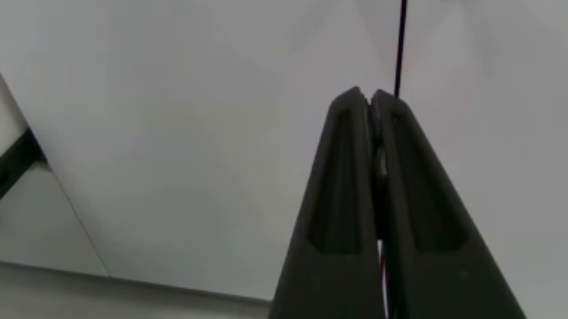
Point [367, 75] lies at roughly 16.5 inches from the camera.
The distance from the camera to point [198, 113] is 19.3 inches.
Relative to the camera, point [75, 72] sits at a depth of 19.2 inches.
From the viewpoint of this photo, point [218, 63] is 17.4 inches away.
